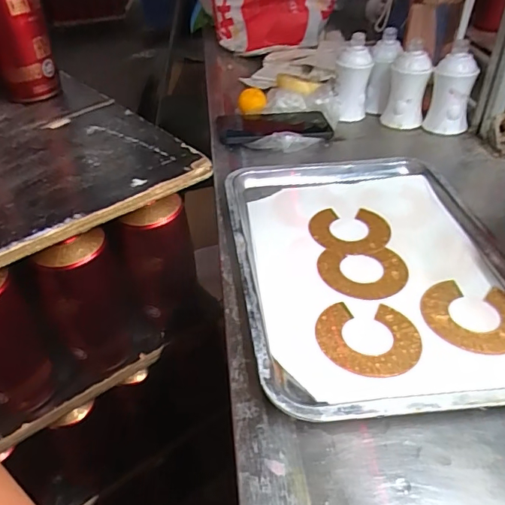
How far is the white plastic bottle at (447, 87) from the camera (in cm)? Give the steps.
Edges: (464, 39), (443, 135)
Actual span ≈ 13.9 cm
Apparent span = √((464 - 443)² + (135 - 39)²) = 98 px
Focal length ≈ 470 px
Depth = focal length · actual span / apparent span = 470 · 13.9 / 98 = 66.7 cm
